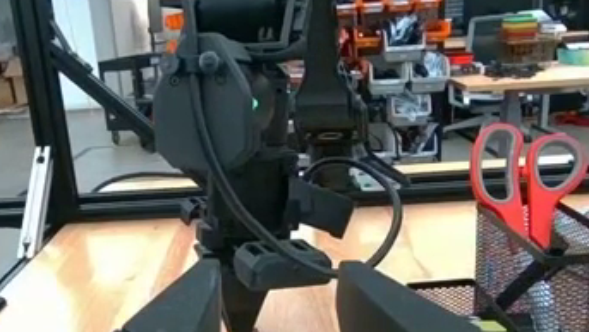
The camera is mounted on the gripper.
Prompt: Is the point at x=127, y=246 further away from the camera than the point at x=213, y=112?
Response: yes

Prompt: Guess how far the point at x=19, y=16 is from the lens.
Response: The point at x=19, y=16 sits about 63.5 centimetres away.

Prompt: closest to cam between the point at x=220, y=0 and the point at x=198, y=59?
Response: The point at x=198, y=59 is nearer.

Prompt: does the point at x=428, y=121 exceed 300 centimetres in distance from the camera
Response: no

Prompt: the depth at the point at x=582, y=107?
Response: Somewhere near 380.6 centimetres.

